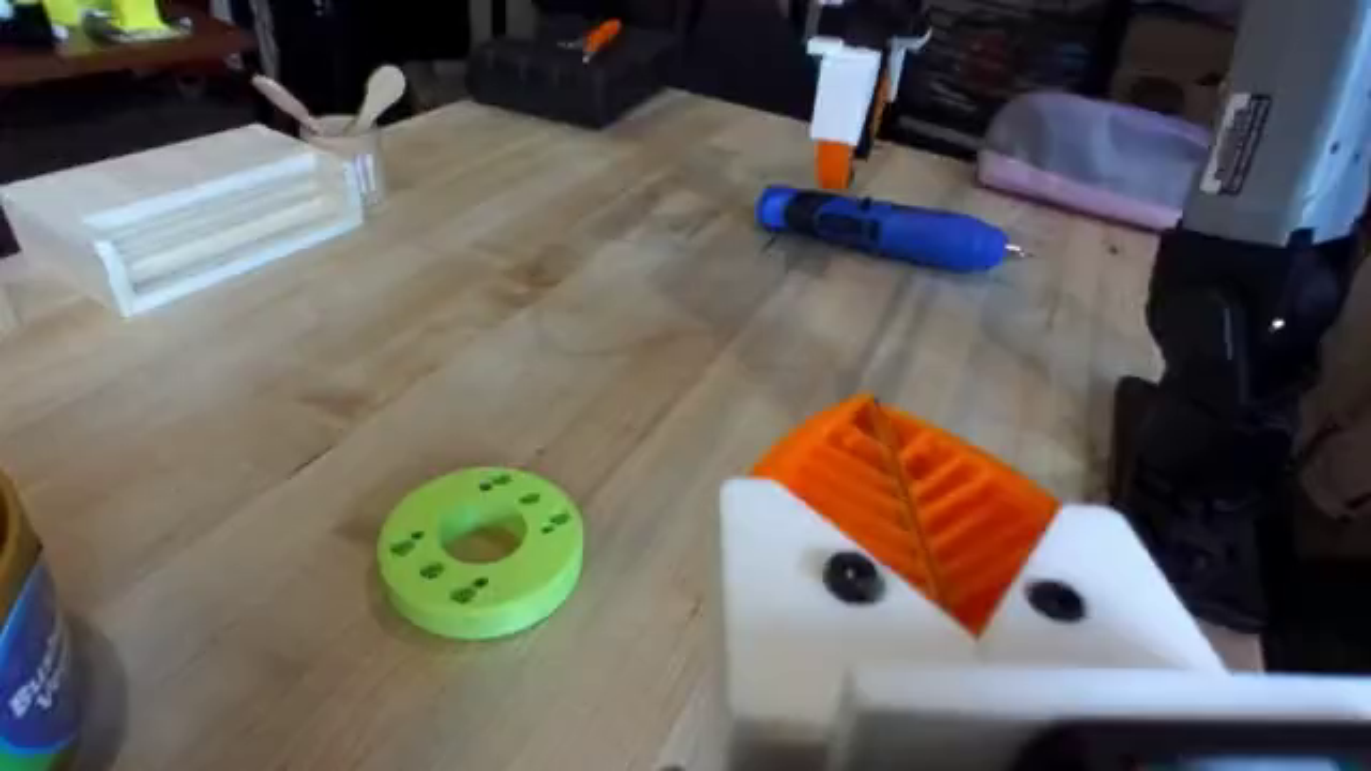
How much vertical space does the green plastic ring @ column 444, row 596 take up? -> 2 cm
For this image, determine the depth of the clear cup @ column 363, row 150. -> 64 cm
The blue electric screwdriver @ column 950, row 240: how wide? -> 4 cm
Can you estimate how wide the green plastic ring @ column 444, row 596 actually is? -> 9 cm
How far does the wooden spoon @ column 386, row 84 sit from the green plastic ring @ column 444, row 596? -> 47 cm
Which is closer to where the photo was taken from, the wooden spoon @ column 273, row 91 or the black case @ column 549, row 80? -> The wooden spoon
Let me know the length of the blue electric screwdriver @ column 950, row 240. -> 25 cm
